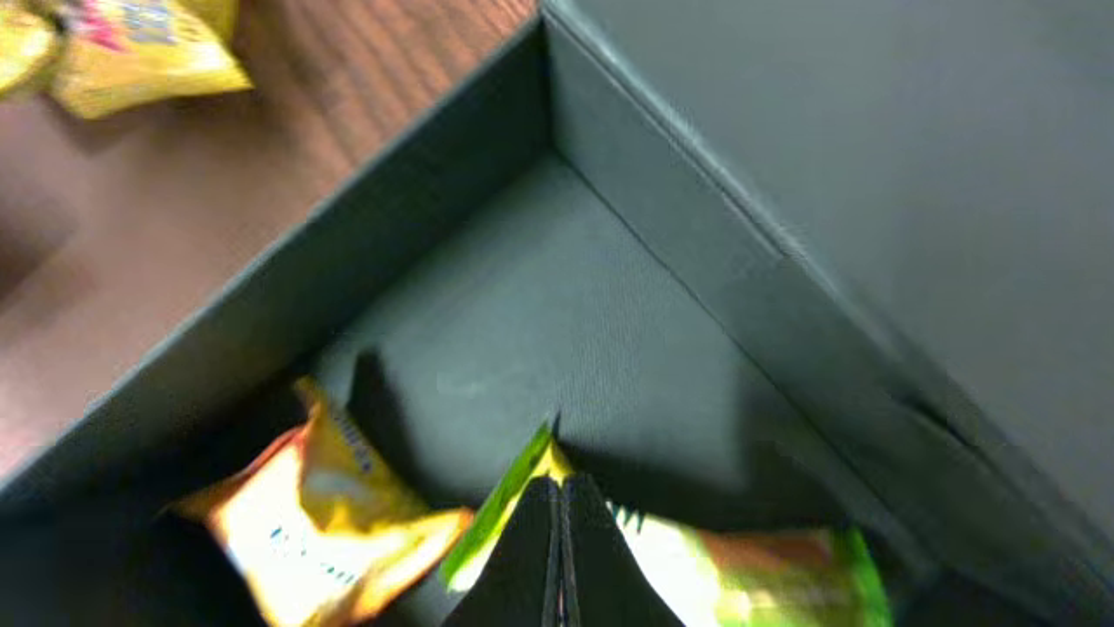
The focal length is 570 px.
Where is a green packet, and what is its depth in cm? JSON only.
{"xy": [787, 577], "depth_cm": 15.0}
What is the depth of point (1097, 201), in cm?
12.1
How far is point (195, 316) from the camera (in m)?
0.12
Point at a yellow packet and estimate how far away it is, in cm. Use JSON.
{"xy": [145, 54], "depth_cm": 16.5}
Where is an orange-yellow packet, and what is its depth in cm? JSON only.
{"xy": [331, 537], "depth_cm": 15.2}
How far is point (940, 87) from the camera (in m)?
0.12
